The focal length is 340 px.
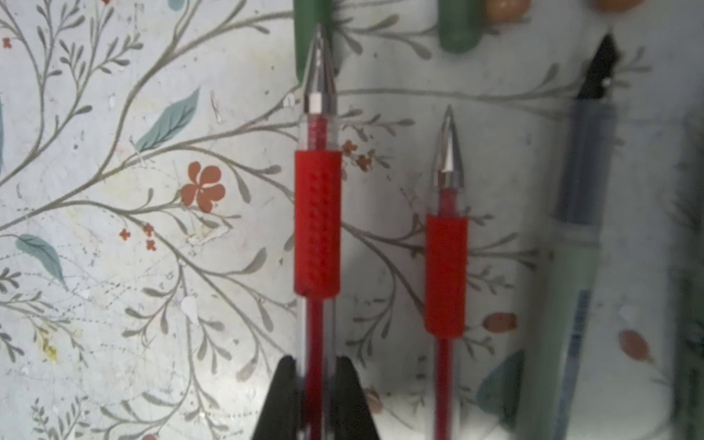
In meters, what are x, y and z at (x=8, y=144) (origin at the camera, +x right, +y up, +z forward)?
(-0.128, 0.026, 0.114)

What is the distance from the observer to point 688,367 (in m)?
0.092

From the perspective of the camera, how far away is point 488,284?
100 mm

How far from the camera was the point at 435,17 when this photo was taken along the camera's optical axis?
3.44 inches

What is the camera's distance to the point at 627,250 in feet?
0.305

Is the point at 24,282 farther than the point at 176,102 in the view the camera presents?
Yes

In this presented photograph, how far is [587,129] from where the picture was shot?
80 mm

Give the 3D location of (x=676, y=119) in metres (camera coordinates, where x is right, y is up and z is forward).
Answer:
(0.075, 0.022, 0.086)

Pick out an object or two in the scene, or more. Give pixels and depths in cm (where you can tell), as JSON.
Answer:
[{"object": "bare red pen", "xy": [317, 222]}, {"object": "green pens", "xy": [571, 285], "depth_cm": 8.6}]

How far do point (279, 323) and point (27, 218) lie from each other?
0.340ft

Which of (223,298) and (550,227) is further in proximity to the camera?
(223,298)

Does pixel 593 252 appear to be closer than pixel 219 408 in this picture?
Yes

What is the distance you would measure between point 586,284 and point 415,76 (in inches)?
2.42

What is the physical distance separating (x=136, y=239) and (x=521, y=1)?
0.130m

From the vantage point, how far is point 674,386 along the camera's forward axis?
9.8 cm

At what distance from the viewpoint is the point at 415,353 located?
10.6 cm

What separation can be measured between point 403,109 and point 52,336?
151 millimetres

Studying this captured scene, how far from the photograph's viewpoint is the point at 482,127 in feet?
0.301
